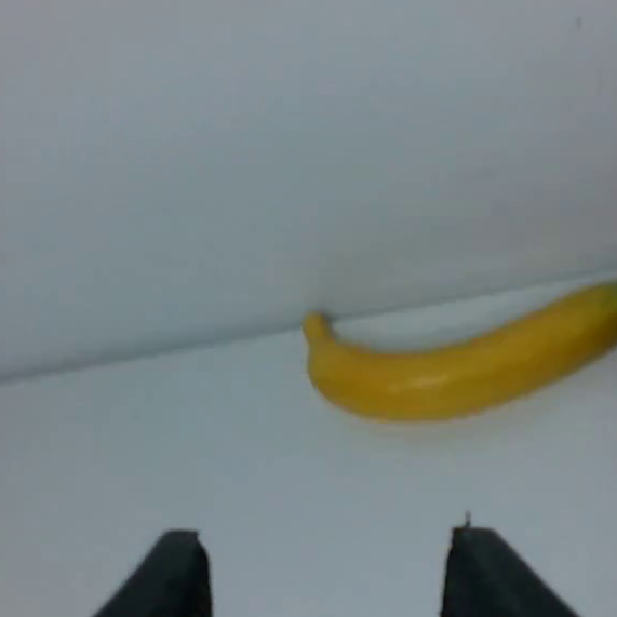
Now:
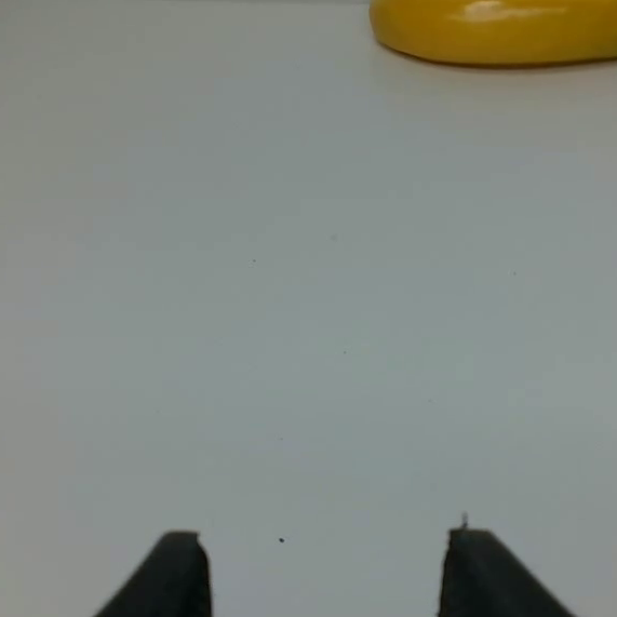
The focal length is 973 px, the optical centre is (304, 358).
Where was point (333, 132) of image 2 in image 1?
[315, 556]
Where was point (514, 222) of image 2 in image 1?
out of view
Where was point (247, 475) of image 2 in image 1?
out of view
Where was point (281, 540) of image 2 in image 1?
out of view
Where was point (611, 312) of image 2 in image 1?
out of view
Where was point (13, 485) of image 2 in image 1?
out of view
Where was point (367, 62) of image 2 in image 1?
[324, 431]
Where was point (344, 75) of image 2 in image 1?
[307, 458]
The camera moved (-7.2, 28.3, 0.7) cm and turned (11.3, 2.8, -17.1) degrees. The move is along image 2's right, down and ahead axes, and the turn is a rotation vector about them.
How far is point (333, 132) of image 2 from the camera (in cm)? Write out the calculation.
Same point in image 1: (315, 556)
Lens distortion: small
With the camera's turn undone = (315, 556) rotated by (-11.3, -2.8, 17.1) degrees = (175, 751)
Parallax in y = 751 - 132 = 619 px
Pixels from centre = 751 - 358 = 393 px
Depth = (focal length * move down - pixels from centre * move ahead) / parallax = (973 * 28.3 - 393 * 0.7) / 619 = (27535.9 - 275.1) / 619 = 27260.8 / 619 = 44.0 cm
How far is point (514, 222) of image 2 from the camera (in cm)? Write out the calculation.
Same point in image 1: out of view, so can't triangulate
Estimated depth ~ 38.6 cm
